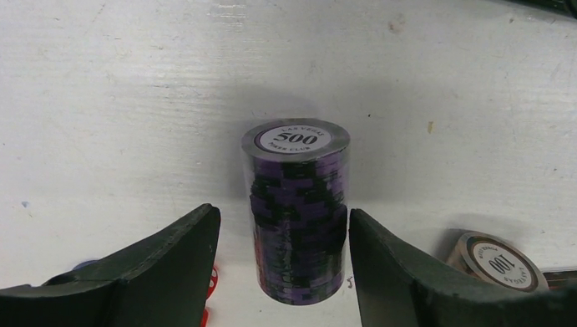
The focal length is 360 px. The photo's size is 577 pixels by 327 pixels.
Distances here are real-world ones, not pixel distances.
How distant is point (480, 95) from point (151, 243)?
0.427 ft

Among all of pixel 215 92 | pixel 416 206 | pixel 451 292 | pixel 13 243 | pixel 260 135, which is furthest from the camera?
pixel 13 243

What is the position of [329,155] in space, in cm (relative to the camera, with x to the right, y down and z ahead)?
(1.3, -0.3, 11.1)

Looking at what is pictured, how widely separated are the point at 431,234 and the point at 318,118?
82 millimetres

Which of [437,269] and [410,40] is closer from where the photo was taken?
[437,269]

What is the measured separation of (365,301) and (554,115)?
11.0 cm

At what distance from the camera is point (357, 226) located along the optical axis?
12.4 centimetres

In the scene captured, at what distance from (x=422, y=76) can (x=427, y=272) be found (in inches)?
3.33

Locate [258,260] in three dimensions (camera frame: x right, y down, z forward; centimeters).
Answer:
(-1.1, 3.7, 13.6)

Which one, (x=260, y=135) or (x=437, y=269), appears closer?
(x=437, y=269)

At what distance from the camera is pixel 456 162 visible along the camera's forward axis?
0.509 ft

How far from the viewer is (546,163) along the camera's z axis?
6.05 inches

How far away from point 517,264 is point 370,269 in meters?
0.099

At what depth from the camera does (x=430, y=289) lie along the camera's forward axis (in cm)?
6.6

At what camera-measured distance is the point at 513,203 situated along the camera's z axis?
16.4cm

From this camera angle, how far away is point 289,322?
0.209m

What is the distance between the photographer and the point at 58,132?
15.6cm

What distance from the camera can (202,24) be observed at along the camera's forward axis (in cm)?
13.3

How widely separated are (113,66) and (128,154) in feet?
0.125

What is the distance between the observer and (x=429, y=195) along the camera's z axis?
0.163 m

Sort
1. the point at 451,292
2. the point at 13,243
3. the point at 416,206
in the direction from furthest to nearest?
the point at 13,243 > the point at 416,206 > the point at 451,292

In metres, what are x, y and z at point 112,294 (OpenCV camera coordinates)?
(-0.032, 0.024, 0.066)

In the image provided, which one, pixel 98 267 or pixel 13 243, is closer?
pixel 98 267
